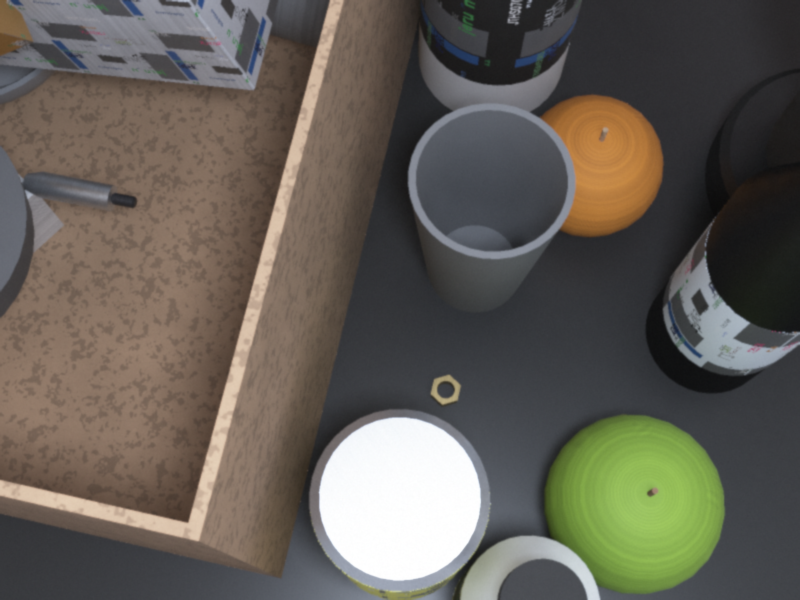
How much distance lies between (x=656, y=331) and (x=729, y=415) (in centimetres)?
5.6

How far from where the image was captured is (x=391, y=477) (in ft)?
1.361

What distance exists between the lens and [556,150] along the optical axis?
18.23 inches

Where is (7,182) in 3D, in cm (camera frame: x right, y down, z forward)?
(-17.0, -5.1, 49.6)

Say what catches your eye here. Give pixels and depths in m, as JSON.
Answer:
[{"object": "nut", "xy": [445, 381], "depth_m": 0.544}, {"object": "cup", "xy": [487, 200], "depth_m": 0.540}]

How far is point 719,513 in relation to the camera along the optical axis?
47.6cm

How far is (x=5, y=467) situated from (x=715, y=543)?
323 millimetres

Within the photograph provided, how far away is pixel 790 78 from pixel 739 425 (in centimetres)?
17.0

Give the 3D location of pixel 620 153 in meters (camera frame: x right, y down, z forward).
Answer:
(0.100, -0.066, 0.516)

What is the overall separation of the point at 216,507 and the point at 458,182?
0.236 meters

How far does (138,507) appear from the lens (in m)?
0.530

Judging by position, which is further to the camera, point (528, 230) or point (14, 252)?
point (528, 230)

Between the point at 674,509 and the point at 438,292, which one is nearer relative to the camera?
the point at 674,509

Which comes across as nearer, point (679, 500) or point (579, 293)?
point (679, 500)

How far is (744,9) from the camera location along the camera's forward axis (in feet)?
1.985

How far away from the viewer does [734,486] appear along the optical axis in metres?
0.535

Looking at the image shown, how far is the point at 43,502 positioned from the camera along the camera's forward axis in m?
0.315

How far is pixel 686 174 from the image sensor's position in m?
0.579
